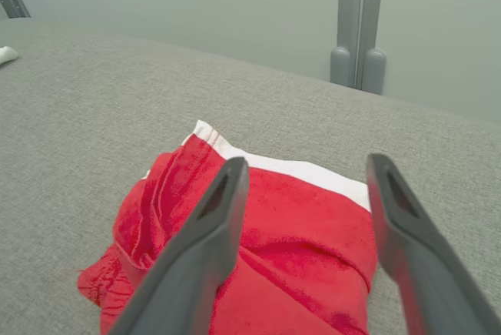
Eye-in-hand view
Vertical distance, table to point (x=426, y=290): 168 millimeters
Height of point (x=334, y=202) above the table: 47 millimeters
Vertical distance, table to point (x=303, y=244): 44 millimeters
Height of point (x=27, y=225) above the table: 0 millimeters
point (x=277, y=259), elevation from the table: 39 millimeters
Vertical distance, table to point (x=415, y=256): 166 millimeters
